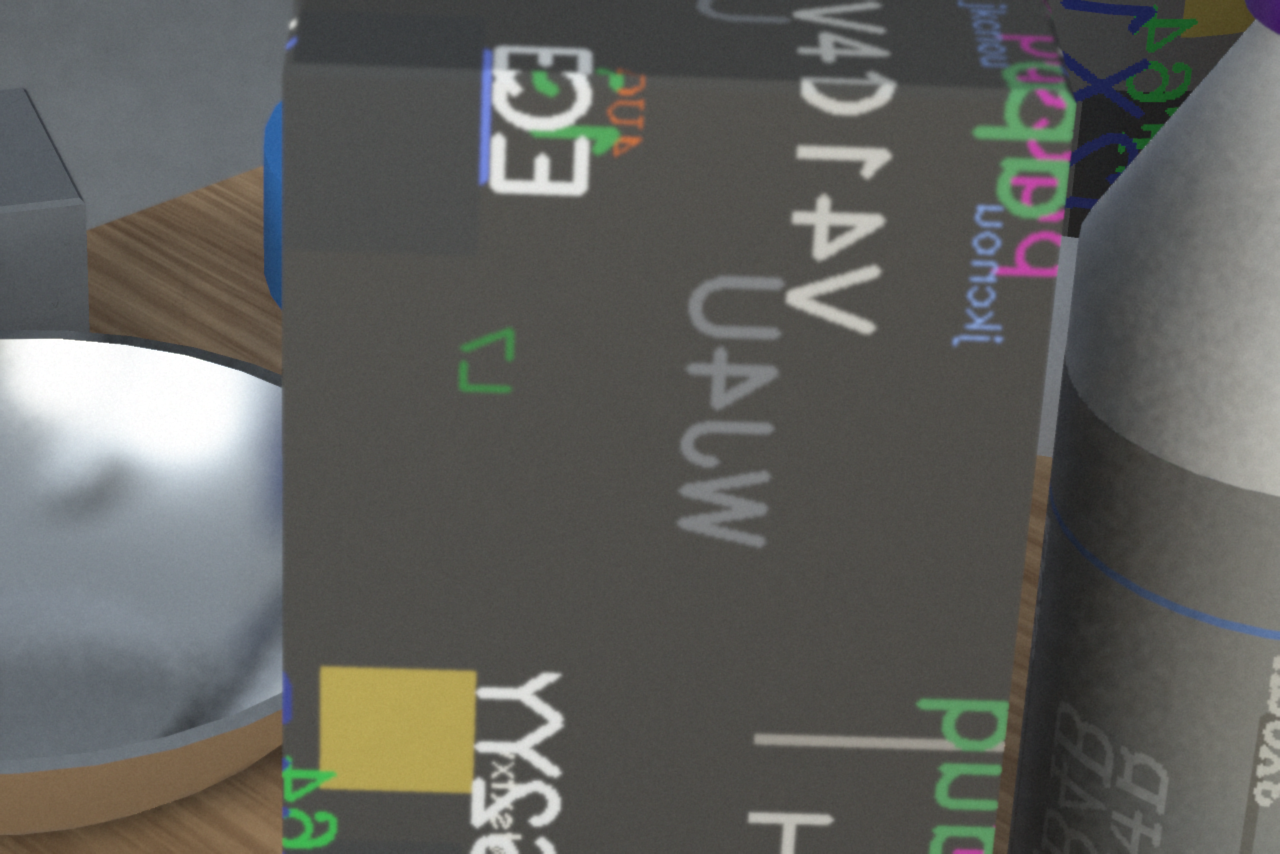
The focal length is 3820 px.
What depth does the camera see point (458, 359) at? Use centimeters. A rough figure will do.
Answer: 34 cm
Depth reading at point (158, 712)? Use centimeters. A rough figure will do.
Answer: 54 cm
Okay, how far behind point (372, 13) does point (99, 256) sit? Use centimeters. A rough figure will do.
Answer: 33 cm
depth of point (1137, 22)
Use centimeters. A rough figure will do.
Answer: 58 cm
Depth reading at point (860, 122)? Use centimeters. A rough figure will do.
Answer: 33 cm
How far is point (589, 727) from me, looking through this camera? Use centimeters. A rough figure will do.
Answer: 36 cm
